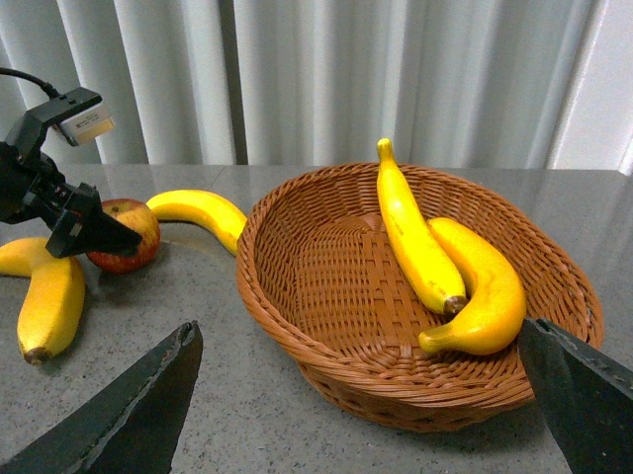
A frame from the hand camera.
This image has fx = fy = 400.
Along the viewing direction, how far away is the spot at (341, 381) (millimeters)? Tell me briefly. The spot at (341, 381) is at a depth of 203 mm.
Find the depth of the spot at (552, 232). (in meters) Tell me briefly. The spot at (552, 232) has a depth from the camera of 0.473 m.
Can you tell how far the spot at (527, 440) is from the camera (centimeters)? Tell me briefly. Seen from the camera, the spot at (527, 440) lies at a depth of 24.0 cm.
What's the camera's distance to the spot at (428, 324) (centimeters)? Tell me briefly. The spot at (428, 324) sits 31.1 cm from the camera.
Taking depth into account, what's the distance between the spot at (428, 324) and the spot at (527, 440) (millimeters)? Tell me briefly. From the spot at (428, 324) to the spot at (527, 440) it is 100 mm.
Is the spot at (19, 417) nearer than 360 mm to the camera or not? Yes
